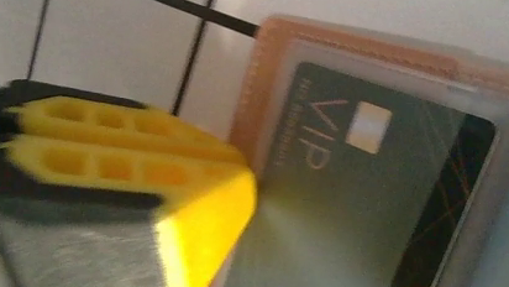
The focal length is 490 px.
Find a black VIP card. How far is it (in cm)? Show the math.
Location: (372, 171)
Edges: (257, 212), (437, 272)
Apparent size = √((437 - 257)² + (272 - 212)²) = 190 px
True size ≈ 5.1 cm
Depth = focal length × true size / apparent size = 490 × 5.1 / 190 = 13.2 cm
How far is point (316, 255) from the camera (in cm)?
12.8
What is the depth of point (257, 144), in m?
0.14
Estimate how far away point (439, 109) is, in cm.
11.2
